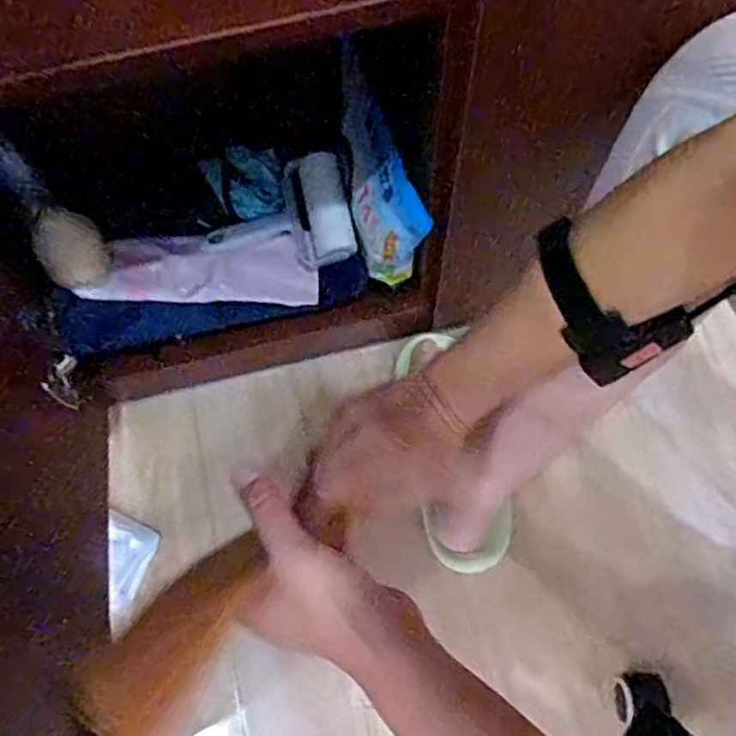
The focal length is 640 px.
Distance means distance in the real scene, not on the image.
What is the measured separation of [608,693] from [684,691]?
0.08 metres

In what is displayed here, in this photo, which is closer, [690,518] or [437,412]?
[437,412]

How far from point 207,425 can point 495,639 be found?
40.1cm

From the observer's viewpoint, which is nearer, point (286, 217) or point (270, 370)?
point (286, 217)

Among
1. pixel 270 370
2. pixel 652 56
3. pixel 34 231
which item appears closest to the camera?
pixel 652 56

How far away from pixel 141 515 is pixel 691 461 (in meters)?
0.62

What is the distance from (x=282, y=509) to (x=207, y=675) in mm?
423

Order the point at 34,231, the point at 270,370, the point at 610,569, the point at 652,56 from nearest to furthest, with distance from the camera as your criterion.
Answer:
the point at 652,56, the point at 34,231, the point at 610,569, the point at 270,370

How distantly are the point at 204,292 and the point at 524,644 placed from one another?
499 mm

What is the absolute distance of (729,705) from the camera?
64.8 centimetres

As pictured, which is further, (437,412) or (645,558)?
(645,558)

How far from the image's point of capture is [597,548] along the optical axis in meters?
0.71

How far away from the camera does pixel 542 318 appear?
1.305 ft

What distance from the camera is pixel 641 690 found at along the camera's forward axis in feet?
2.04

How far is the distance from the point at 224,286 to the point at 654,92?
44.1 centimetres

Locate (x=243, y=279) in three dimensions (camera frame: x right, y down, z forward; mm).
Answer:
(-132, -94, 680)

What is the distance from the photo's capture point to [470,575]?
2.281 ft

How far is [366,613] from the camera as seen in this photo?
0.33 metres

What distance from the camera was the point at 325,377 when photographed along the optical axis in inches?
31.16

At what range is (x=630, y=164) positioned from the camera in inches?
15.28

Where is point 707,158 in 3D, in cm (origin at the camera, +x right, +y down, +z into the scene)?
(16.1, -9.9, 30.5)

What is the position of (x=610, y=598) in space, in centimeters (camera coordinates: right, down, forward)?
(26.2, 24.9, 69.6)

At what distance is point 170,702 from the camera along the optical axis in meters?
0.65
